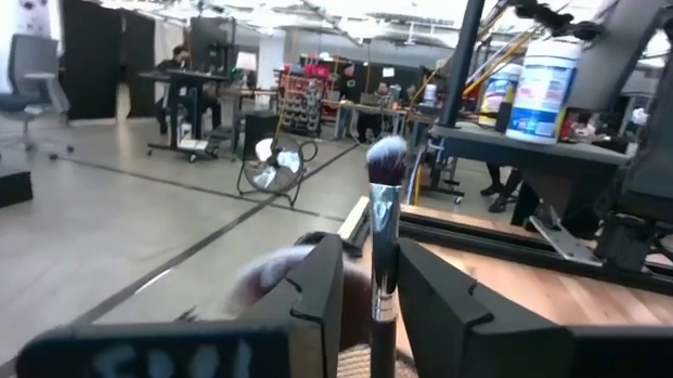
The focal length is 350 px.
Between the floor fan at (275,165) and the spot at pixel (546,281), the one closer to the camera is the spot at pixel (546,281).
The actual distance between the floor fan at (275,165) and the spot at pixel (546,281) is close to 2.7 meters.
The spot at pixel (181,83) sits 3.7 meters from the camera.
